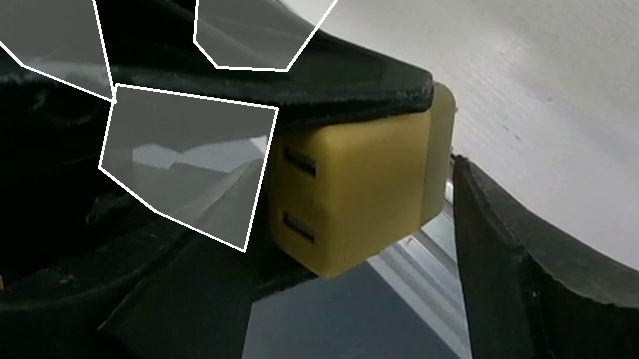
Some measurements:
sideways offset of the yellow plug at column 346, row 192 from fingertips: 2 millimetres to the left.
